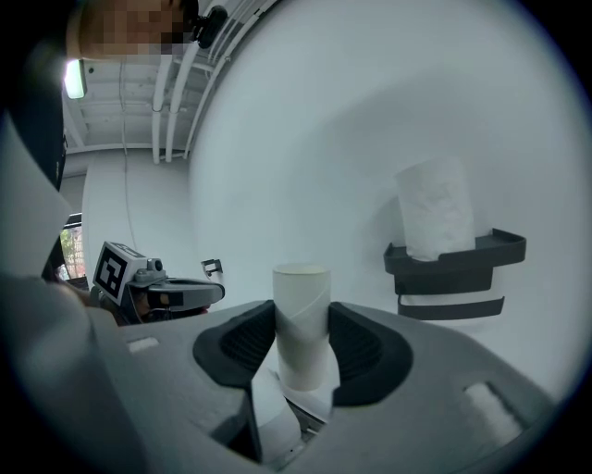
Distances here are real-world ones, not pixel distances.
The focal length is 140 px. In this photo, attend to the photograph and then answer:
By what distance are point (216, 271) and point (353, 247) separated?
3.280 feet

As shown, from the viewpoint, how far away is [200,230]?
1.216 meters

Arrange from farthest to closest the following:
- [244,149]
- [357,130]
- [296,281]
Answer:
[244,149], [357,130], [296,281]

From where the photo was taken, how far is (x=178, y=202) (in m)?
1.606

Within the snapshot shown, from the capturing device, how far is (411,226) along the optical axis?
13.8cm

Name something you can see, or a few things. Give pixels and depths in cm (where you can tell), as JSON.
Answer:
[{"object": "tube", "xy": [302, 323], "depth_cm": 9.7}, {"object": "roll", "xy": [434, 208]}]

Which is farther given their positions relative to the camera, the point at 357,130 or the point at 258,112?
the point at 258,112

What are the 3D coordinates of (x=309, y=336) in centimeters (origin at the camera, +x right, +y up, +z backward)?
(1.0, -8.4, -9.9)

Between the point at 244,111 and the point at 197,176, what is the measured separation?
41.66 inches

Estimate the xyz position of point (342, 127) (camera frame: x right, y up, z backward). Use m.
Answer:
(0.087, 0.205, -0.225)

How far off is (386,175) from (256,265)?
482mm

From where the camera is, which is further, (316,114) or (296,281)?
(316,114)

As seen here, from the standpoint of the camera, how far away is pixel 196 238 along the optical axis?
143.5cm

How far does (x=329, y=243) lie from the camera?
0.287 meters

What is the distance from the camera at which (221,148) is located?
67.7 centimetres

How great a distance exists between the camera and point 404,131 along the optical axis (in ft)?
0.515

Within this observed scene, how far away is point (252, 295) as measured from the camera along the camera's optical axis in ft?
1.886

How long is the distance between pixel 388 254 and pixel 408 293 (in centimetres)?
9.5
